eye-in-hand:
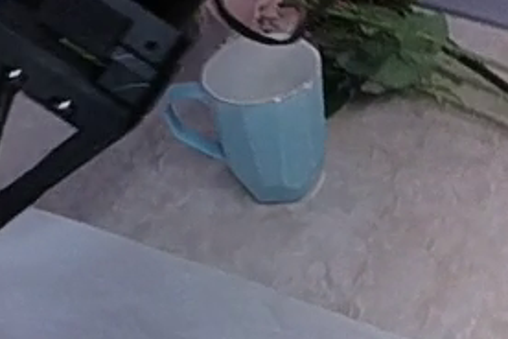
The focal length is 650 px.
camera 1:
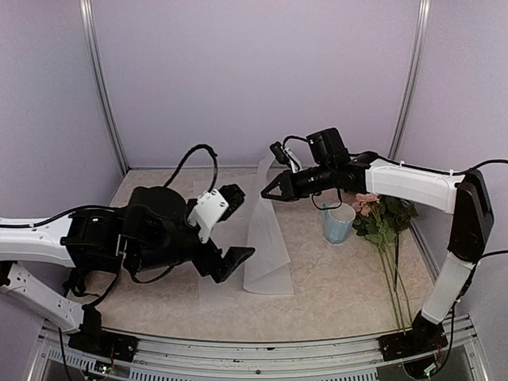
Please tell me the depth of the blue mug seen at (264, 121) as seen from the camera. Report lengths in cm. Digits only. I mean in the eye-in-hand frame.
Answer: 42.3
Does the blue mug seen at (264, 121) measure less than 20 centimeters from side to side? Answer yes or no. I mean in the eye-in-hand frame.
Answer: Yes.
